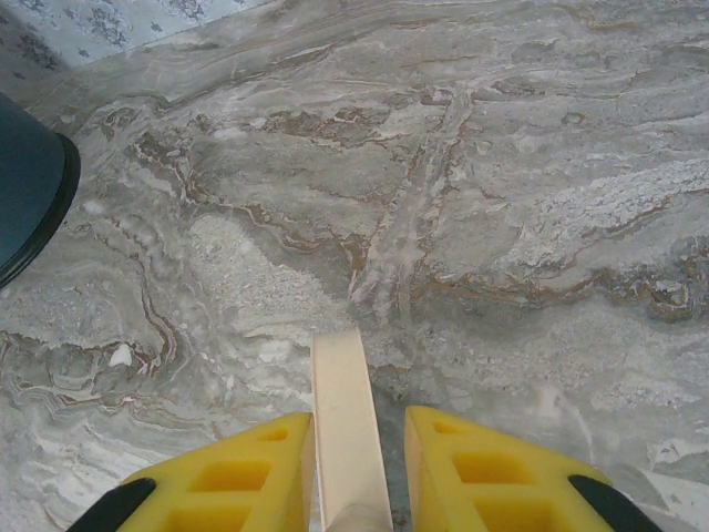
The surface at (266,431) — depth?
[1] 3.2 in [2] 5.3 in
1
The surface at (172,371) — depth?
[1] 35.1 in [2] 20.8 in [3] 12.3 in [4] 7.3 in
3
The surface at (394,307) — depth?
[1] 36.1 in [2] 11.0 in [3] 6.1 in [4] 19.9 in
2
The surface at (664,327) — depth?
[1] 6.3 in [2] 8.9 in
2
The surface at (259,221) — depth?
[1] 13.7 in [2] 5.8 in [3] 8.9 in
1
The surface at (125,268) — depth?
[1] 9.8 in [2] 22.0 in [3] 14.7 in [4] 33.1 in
3
